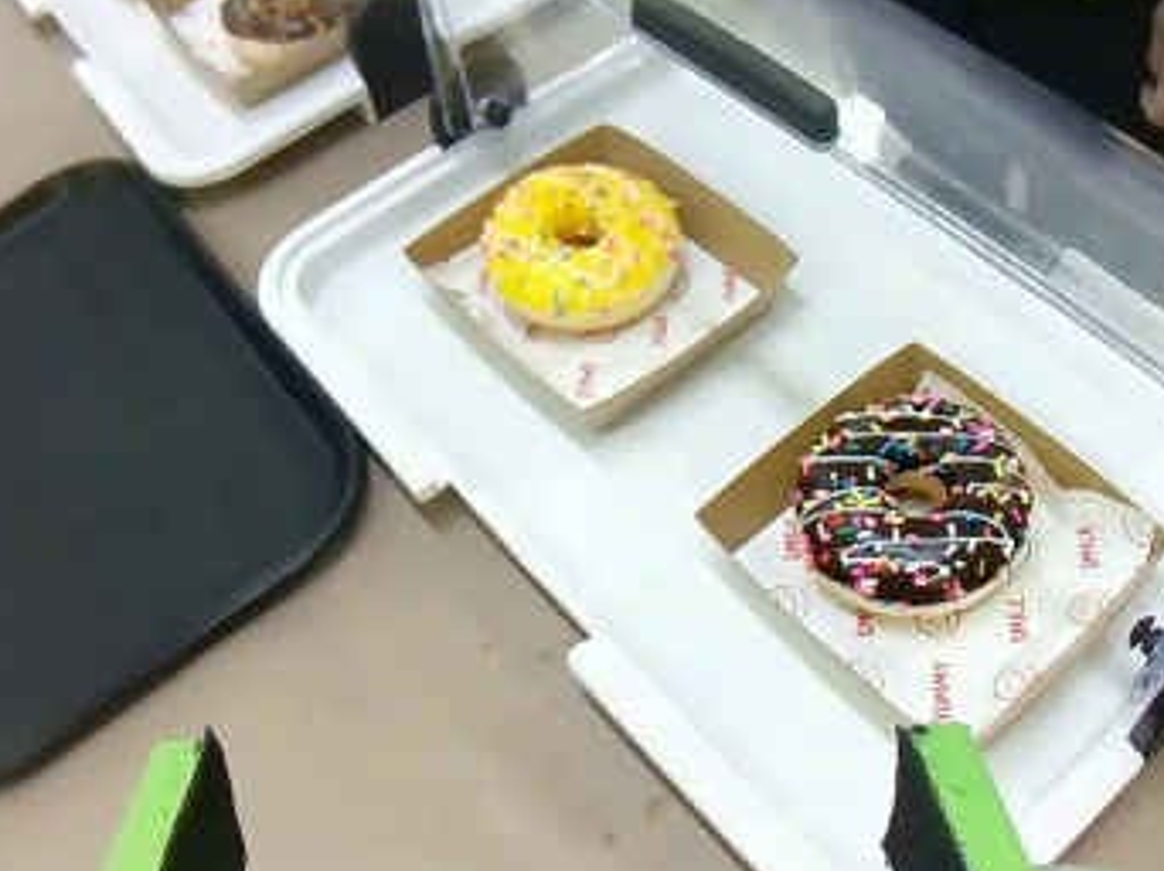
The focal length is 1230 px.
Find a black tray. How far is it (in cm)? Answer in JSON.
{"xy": [69, 461], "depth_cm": 56.4}
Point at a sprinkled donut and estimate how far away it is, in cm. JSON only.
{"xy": [886, 556], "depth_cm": 45.3}
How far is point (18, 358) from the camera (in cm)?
60.8
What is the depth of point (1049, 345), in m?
0.533
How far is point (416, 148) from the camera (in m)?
0.657
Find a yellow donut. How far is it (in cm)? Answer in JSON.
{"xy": [583, 239], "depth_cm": 57.4}
